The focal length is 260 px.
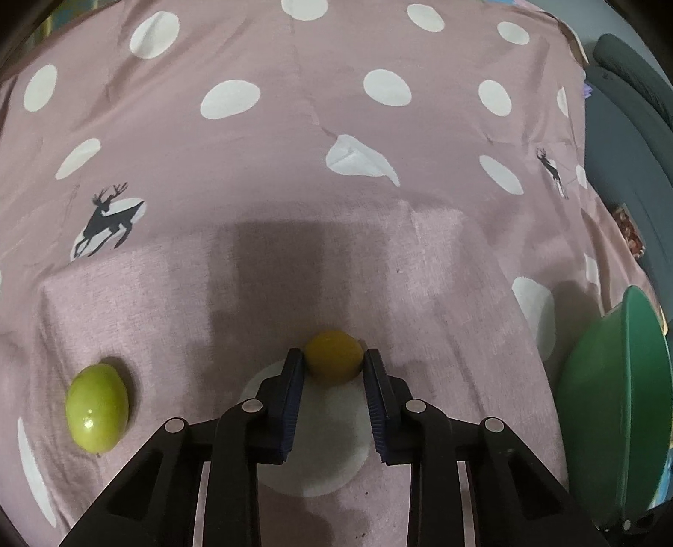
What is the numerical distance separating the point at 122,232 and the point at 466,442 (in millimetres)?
196

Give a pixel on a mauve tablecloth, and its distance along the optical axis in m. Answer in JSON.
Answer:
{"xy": [293, 137], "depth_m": 0.211}

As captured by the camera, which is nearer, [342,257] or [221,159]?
[342,257]

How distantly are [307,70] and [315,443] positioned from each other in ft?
1.20

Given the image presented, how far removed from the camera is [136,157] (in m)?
0.18

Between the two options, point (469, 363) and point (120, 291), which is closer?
point (120, 291)

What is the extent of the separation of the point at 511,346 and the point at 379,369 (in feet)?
0.27

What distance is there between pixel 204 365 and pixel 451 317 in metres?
0.13

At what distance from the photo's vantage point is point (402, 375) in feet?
0.41

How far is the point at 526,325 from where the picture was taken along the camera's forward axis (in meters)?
0.12

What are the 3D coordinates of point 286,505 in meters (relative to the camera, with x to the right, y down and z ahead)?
(-0.024, 0.109, 0.087)

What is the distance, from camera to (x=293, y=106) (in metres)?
0.24

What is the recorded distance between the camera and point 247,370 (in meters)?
0.12

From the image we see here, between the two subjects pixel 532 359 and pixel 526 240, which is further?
pixel 526 240

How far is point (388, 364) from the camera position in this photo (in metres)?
0.13

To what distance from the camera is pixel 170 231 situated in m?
0.12

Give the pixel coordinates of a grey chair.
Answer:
(631,82)

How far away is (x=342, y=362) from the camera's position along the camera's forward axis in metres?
0.11

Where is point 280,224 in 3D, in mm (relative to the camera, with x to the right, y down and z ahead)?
(-28, -25, 130)
